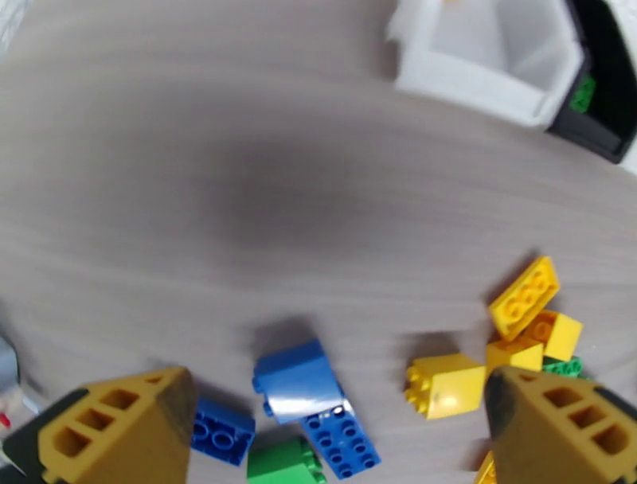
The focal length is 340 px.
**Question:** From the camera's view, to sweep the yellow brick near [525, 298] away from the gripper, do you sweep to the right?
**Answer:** Yes.

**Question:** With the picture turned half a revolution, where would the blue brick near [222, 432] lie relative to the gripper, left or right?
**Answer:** Right.

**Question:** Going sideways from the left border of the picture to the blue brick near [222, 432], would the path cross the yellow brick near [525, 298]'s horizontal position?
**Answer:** No.

